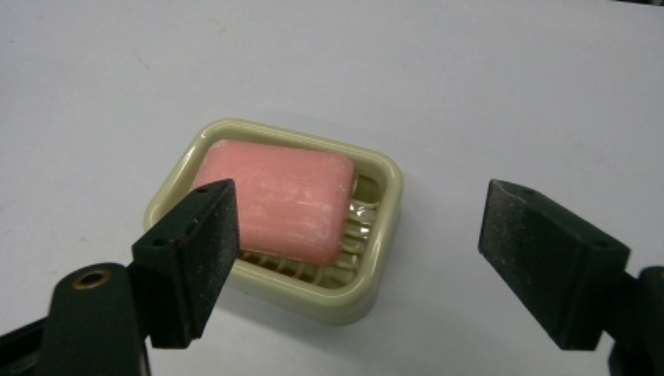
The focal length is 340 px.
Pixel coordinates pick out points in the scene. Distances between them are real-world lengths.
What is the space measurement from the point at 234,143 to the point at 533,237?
141 mm

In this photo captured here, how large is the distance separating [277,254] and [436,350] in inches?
3.40

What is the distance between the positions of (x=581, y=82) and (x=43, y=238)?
0.369 meters

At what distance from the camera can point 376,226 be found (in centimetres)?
15.9

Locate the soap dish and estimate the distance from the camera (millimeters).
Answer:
(376, 274), 150 millimeters

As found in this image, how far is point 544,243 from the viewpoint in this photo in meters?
0.077

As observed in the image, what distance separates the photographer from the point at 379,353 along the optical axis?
0.160 m

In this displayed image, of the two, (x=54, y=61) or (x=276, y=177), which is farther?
(x=54, y=61)

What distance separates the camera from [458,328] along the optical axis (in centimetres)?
16.3

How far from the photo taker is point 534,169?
0.203m

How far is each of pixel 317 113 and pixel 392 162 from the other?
0.285ft

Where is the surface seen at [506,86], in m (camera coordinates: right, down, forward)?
(0.123, -0.071, 0.239)

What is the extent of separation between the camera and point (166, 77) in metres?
0.277

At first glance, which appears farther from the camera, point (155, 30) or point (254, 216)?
point (155, 30)

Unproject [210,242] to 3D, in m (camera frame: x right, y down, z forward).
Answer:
(-0.029, 0.013, 0.081)

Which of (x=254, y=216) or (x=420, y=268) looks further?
(x=420, y=268)

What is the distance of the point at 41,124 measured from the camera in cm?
26.4

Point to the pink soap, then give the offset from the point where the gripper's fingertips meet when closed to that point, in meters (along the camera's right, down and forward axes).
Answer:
(284, 198), offset (-0.030, -0.002, 0.044)

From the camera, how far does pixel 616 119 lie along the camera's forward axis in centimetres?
21.7
